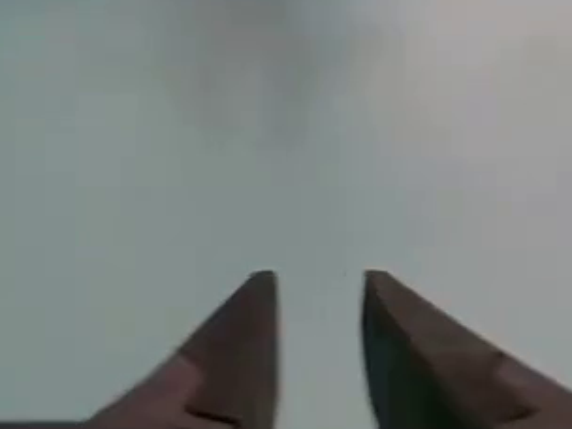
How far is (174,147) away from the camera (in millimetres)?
339

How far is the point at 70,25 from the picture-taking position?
0.439m

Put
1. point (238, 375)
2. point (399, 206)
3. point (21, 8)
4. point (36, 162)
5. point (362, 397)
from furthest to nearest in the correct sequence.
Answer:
point (21, 8)
point (36, 162)
point (399, 206)
point (362, 397)
point (238, 375)

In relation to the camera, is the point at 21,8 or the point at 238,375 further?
the point at 21,8

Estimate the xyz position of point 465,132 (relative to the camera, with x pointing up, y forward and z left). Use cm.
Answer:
(4.3, 32.3, -9.4)

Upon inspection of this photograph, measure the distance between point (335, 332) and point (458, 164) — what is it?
0.113 metres

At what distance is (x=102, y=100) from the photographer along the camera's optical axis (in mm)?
375

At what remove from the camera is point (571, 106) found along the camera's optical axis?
32.7 cm

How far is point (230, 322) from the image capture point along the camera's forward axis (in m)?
0.083

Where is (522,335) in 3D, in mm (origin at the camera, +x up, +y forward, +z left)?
(-48, 244, -93)

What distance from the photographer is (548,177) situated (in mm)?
296

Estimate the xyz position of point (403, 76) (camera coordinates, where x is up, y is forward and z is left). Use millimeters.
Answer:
(82, 360, -69)

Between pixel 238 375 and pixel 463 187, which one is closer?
pixel 238 375

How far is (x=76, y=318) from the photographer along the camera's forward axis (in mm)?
271

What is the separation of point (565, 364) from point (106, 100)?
0.945 ft

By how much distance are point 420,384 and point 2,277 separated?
26.4 cm

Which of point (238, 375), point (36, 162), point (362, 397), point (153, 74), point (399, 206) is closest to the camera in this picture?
point (238, 375)

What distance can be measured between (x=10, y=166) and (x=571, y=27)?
34.5cm

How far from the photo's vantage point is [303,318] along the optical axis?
0.259 metres

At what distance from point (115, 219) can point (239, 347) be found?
247mm

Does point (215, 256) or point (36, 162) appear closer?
point (215, 256)

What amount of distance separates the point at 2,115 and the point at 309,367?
0.262m

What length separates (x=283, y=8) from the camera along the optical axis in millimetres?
424
